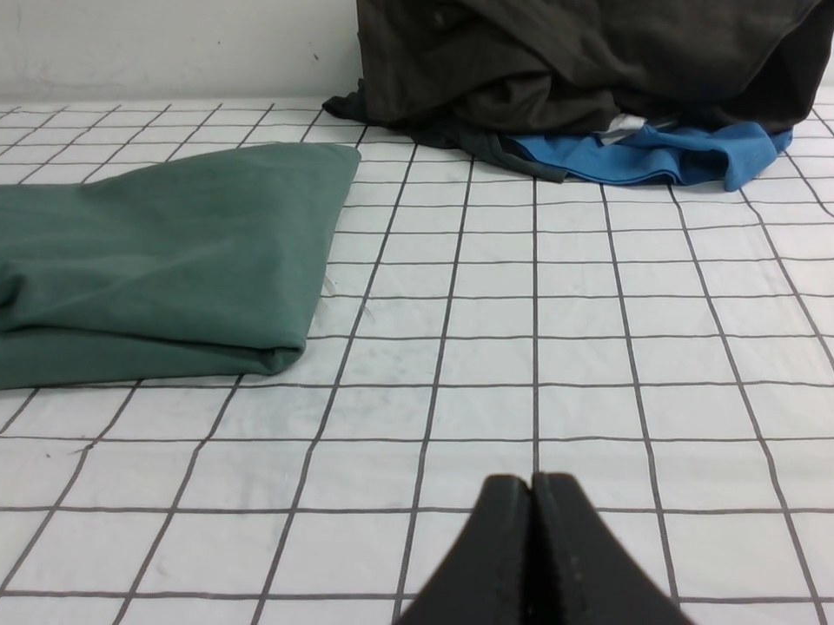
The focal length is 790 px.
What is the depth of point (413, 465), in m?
0.332
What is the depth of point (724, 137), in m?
0.553
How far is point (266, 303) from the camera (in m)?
0.382
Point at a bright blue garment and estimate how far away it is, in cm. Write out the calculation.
Pixel: (686, 154)
Edge pixels: (542, 163), (777, 155)
Apparent size = √((777 - 542)² + (163 - 155)²) = 235 px
Real size ≈ 16.7 cm
Depth = focal length × real size / apparent size = 790 × 16.7 / 235 = 56.1 cm
